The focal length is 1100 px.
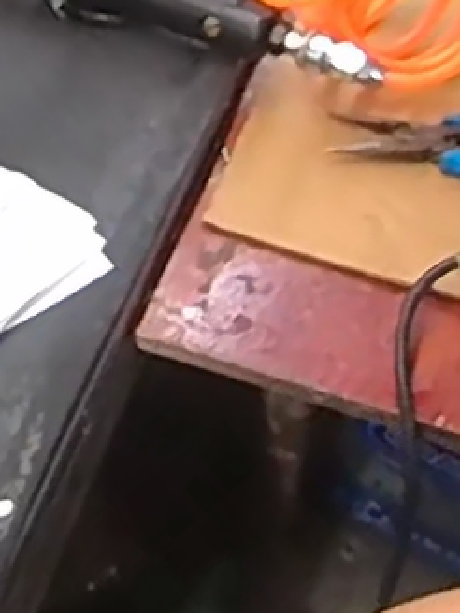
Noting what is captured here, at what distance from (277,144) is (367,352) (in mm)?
135

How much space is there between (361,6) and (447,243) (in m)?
0.142

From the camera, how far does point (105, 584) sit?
1128 millimetres

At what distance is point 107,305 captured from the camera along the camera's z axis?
550mm

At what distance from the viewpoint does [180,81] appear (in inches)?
25.02

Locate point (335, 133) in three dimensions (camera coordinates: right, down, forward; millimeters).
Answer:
(61, -101, 639)

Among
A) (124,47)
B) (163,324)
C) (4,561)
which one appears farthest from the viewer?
(124,47)

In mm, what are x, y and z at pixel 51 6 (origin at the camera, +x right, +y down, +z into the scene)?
(-112, -188, 669)

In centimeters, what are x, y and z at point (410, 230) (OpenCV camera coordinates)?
(9.8, -4.2, 61.3)

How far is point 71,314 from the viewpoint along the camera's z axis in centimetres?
53.9

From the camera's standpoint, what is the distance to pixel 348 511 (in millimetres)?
1130

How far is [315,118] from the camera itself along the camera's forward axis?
647 mm

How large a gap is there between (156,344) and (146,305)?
0.021m

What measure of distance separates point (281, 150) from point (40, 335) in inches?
7.37

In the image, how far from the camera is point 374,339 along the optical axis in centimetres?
58.3

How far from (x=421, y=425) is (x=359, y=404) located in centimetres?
3.0

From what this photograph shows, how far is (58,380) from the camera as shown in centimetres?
52.1

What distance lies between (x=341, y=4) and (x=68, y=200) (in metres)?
0.193

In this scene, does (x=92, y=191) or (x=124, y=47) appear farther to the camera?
(x=124, y=47)

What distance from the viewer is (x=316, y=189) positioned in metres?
0.615

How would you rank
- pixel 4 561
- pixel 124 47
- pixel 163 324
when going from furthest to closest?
pixel 124 47, pixel 163 324, pixel 4 561

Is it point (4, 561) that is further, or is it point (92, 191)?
point (92, 191)
